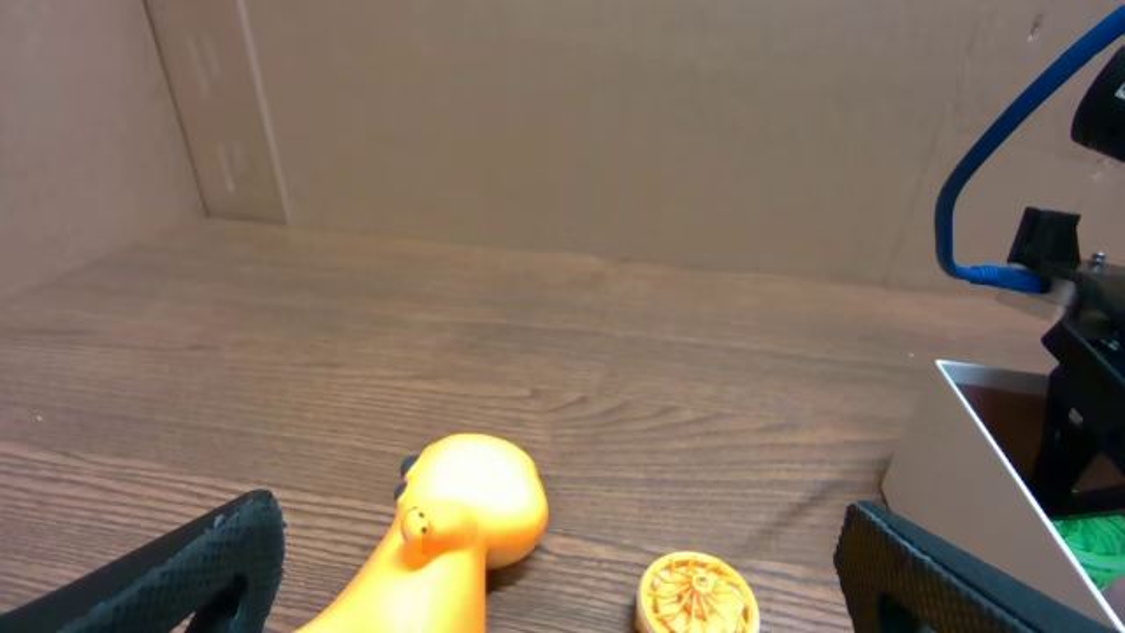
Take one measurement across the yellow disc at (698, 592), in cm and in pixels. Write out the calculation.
Real size: about 5.0 cm
Opposite edges: (638, 592), (751, 592)
Size in pixels = 751 - 638 = 113 px
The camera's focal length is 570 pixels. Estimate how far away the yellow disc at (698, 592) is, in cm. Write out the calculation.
Distance from the camera = focal length * real size / size in pixels = 570 * 5.0 / 113 = 25.2 cm
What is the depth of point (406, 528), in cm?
20.7
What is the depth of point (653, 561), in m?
0.289
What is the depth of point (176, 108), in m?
0.617
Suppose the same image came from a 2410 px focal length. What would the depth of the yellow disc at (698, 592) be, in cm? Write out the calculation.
Distance from the camera = focal length * real size / size in pixels = 2410 * 5.0 / 113 = 106.6 cm
